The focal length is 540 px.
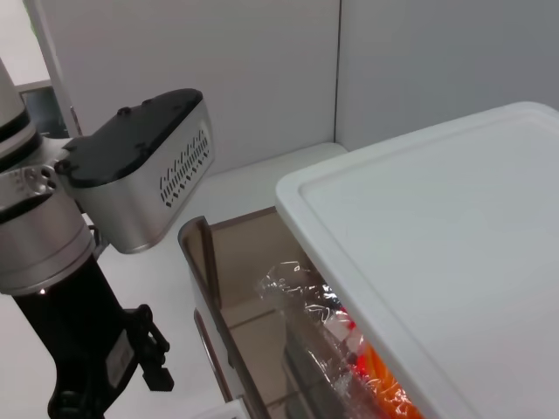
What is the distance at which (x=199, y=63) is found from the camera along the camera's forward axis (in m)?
0.78

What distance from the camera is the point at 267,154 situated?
0.96 metres

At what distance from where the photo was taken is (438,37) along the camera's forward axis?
0.69 metres

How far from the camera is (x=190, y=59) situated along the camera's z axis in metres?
0.77

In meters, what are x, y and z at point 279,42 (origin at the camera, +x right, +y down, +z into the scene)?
(0.022, -0.247, 0.826)

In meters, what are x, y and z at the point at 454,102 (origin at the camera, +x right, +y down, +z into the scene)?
(0.243, -0.131, 0.701)

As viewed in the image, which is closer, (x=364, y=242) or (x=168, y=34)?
(x=364, y=242)

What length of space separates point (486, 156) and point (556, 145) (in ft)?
0.21

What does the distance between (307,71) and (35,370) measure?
586 millimetres

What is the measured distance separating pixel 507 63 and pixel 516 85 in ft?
0.09

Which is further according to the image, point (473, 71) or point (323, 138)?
point (323, 138)

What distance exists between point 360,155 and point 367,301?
0.16m

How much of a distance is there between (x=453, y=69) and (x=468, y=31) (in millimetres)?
53

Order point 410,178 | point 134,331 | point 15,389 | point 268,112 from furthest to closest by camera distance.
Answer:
1. point 268,112
2. point 15,389
3. point 410,178
4. point 134,331

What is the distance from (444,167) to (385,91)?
412mm

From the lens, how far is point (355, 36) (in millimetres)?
856

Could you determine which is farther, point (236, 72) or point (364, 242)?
point (236, 72)

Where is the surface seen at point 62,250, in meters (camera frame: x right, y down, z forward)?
(-0.103, 0.024, 0.277)

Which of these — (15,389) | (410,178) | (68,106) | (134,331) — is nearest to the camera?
(134,331)

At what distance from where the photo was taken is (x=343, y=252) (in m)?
0.38

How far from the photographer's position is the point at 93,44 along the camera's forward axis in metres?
0.69

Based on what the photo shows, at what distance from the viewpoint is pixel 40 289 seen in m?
0.28

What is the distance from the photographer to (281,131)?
0.94 meters
